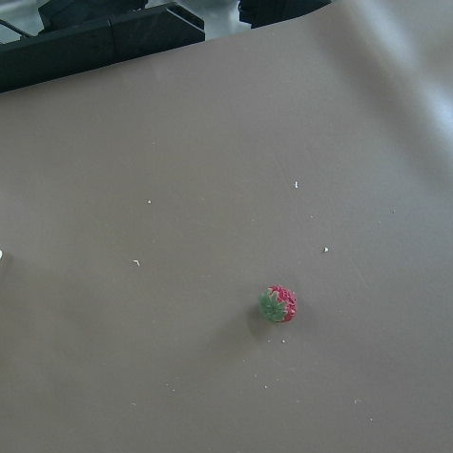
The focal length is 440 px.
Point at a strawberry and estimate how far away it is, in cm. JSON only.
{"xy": [277, 300], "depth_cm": 37.0}
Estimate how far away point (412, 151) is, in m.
0.454
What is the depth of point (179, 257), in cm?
41.6
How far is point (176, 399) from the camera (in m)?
0.371
